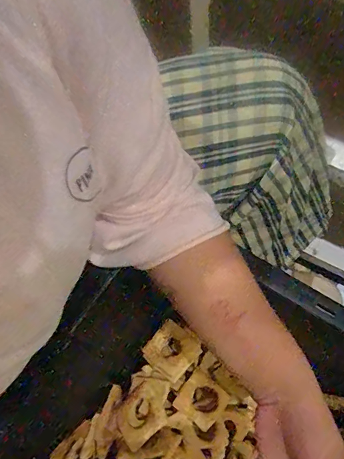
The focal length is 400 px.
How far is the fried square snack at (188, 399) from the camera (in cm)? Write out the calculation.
Endpoints: (183, 384), (222, 415)
Physical size ≈ 6.3 cm
Size in the image = √((222 − 183)² + (415 − 384)²) = 50 px
Depth = focal length × physical size ÷ size in the image = 400 × 6.3 ÷ 50 = 50.4 cm
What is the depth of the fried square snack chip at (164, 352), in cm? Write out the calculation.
Endpoints: (190, 330), (156, 370)
Physical size ≈ 7.0 cm
Size in the image = √((190 − 156)² + (370 − 330)²) = 52 px
Depth = focal length × physical size ÷ size in the image = 400 × 7.0 ÷ 52 = 53.8 cm
